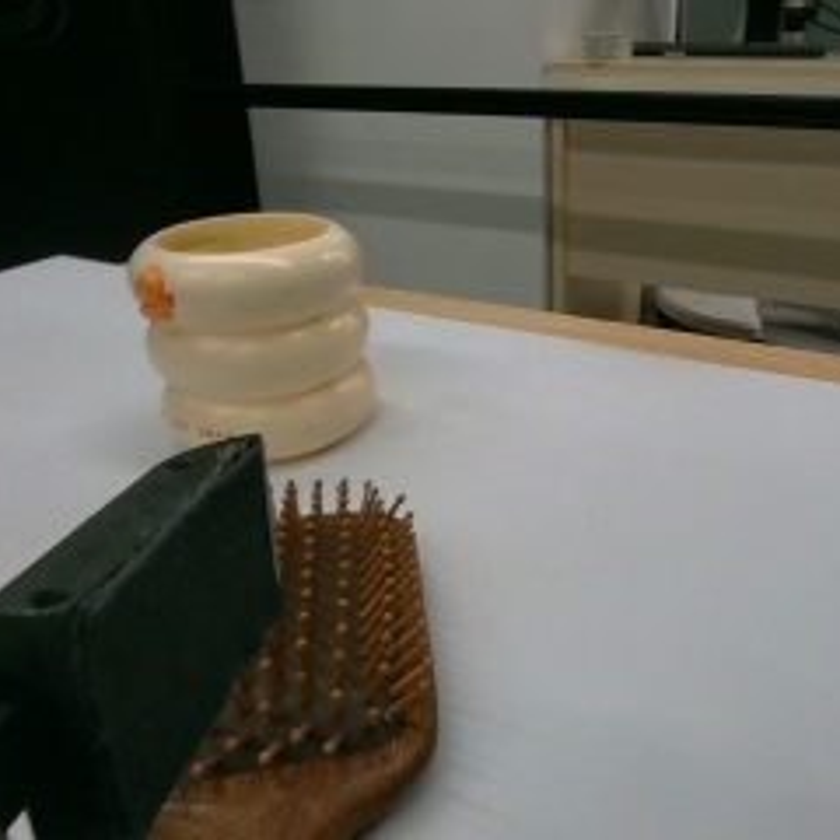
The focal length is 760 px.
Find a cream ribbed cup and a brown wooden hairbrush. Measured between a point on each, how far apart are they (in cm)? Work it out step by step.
Cream ribbed cup: at (246, 278), depth ≈ 31.5 cm
Brown wooden hairbrush: at (320, 743), depth ≈ 19.5 cm
Gap in the image plane ≈ 15.7 cm
Depth gap = 31.5 - 19.5 = 12.0 cm
Distance = sqrt(gap in the image plane^2 + depth gap^2) = sqrt(15.7^2 + 12.0^2) = 19.8 cm
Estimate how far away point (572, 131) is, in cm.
149.9
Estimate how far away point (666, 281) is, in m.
1.564
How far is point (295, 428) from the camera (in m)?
0.350
